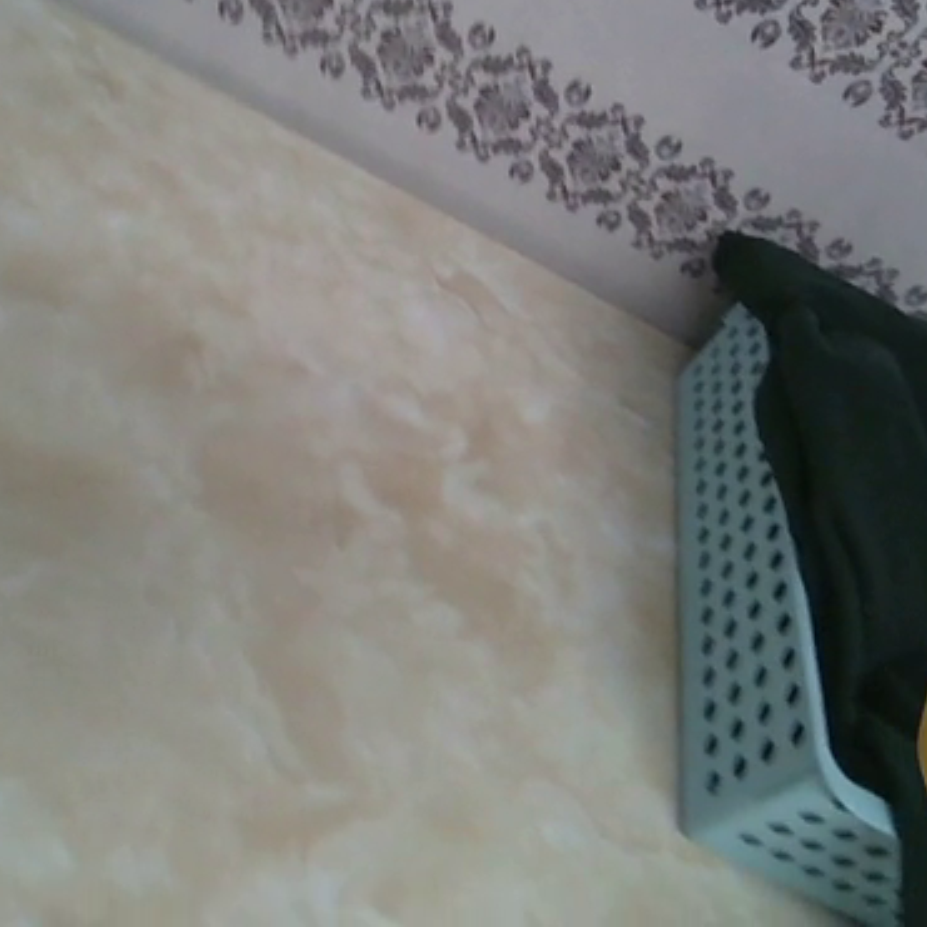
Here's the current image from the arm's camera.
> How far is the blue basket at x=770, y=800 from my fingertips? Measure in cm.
The blue basket at x=770, y=800 is 29.6 centimeters away.
